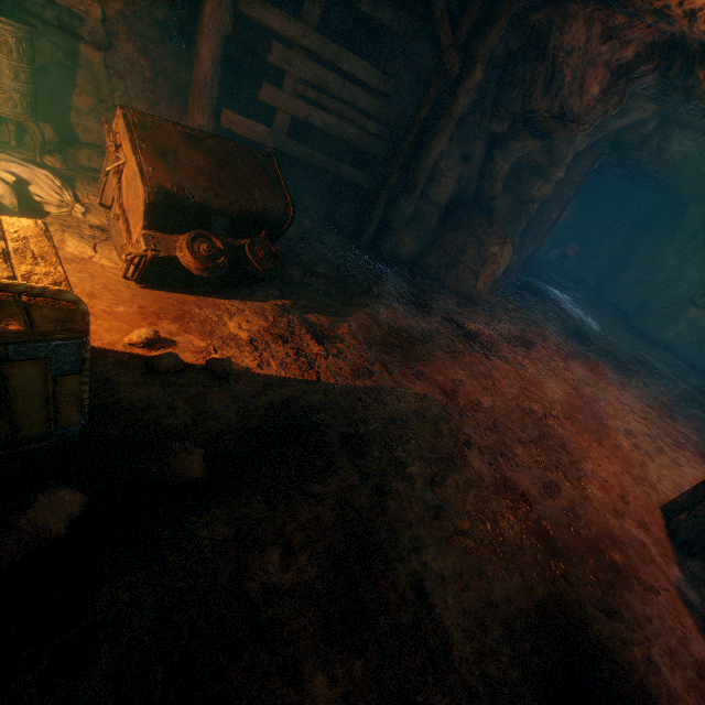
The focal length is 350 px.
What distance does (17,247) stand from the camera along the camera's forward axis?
5.57 ft

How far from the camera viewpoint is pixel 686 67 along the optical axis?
19.1 feet

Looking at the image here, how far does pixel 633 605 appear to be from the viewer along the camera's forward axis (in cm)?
271

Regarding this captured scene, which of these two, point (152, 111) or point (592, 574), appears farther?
point (152, 111)

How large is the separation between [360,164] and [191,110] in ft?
10.9

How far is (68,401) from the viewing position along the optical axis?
1.69 meters

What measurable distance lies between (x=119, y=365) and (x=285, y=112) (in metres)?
4.77

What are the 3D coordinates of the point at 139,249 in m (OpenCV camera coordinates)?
(-1.70, -0.82, 2.82)

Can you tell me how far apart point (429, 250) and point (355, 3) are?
4.03 meters

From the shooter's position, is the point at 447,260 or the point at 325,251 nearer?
the point at 325,251

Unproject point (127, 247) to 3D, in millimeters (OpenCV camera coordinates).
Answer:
(-1886, -881, 2951)

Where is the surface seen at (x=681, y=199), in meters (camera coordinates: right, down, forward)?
(11.95, -5.55, 12.81)

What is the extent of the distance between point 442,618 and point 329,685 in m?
0.77

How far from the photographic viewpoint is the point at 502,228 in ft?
24.7

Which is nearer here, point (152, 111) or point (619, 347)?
point (152, 111)

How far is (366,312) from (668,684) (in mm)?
3945

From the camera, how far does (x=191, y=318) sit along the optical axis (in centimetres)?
313

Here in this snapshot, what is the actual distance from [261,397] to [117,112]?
2.53 m

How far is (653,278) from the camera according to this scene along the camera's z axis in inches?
558

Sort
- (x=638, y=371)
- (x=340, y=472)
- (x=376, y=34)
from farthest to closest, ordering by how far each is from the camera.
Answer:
(x=638, y=371) → (x=376, y=34) → (x=340, y=472)

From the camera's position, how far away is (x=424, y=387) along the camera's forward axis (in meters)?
3.79

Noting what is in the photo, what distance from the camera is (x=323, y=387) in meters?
3.12

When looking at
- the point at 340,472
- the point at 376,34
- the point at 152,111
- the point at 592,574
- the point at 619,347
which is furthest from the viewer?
the point at 619,347
